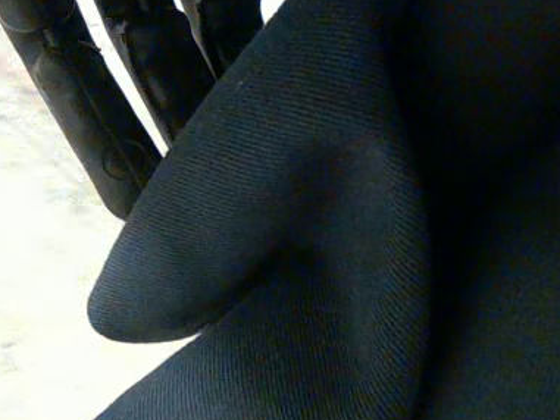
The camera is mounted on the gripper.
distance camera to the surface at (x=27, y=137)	0.55 m
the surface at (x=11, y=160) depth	0.55 m
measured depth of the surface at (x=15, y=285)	0.53 m
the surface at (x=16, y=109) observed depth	0.55 m
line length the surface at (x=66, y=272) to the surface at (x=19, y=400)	0.12 m
